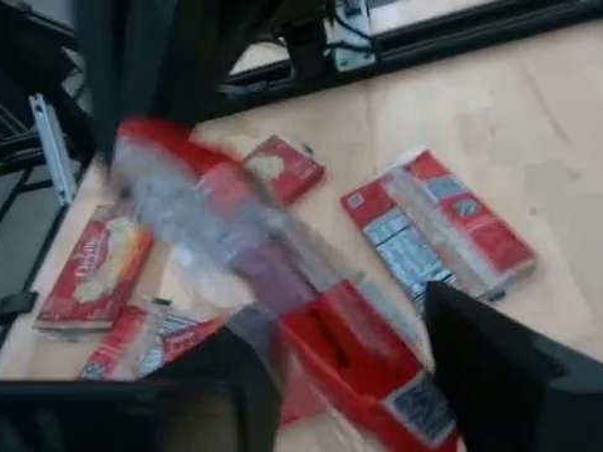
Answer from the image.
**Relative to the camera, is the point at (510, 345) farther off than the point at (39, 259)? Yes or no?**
No

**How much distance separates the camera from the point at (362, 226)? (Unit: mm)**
Approximately 382 millimetres.

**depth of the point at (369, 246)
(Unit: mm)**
Around 373 millimetres.

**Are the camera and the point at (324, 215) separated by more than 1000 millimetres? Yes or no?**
No

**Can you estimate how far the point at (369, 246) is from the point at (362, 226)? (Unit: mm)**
Best guess: 21 millimetres.

